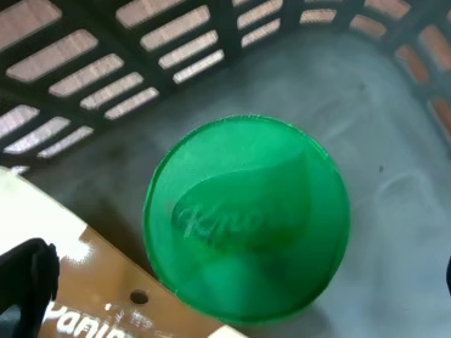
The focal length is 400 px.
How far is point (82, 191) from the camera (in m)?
0.207
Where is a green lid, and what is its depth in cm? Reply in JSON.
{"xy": [247, 224], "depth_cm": 12.3}
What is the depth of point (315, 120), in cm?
21.0
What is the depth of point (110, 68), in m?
0.143
